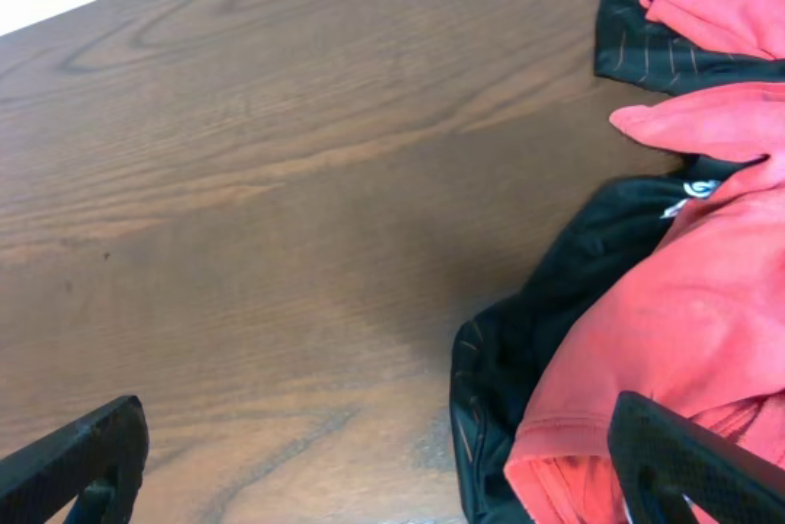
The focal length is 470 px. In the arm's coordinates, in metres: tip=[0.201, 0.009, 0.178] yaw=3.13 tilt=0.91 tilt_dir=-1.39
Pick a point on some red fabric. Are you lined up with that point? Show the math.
Red fabric: pixel (698, 293)
Where the gripper would land if lowered vertically: (456, 469)
Gap right in the picture ≈ 0.129 m
Gap up in the picture ≈ 0.081 m
Picture right, in the arm's axes = (cos(yaw), sin(yaw)) = (cos(3.13), sin(3.13)) = (-1.000, 0.012)
Picture up, in the arm's axes = (-sin(yaw), cos(yaw)) = (-0.012, -1.000)
Move = gap right · picture right + gap up · picture up = 0.129 · (-1.000, 0.012) + 0.081 · (-0.012, -1.000) = (-0.130, -0.079) m
Goal = tip + move = (0.201, 0.009) + (-0.130, -0.079) = (0.071, -0.070) m
Length of the move = √((-0.130)² + (-0.079)²) = 0.152 m
Lined up (within 0.02 m)? 0.152 ≥ 0.02, so no
